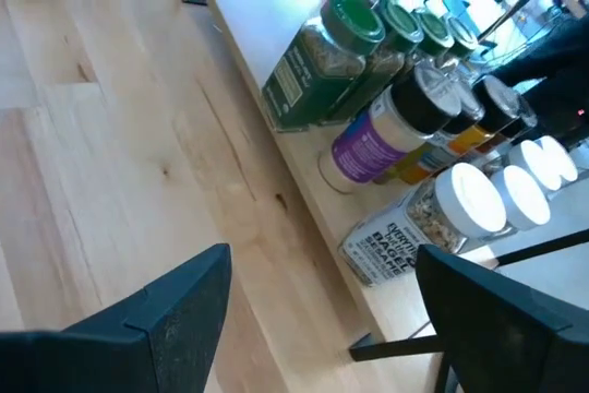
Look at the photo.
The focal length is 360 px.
Toward the green lid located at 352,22, the spice jar located at 449,212 must move in the image in this vertical direction: up.
Best lateral move for the gripper to clear the green lid: left.
The green-lidded jar located at 321,66, when compared with the spice jar located at 449,212 in the photo, sits on the left.
best vertical move in the frame to get closer to the green-lidded jar located at 321,66: up
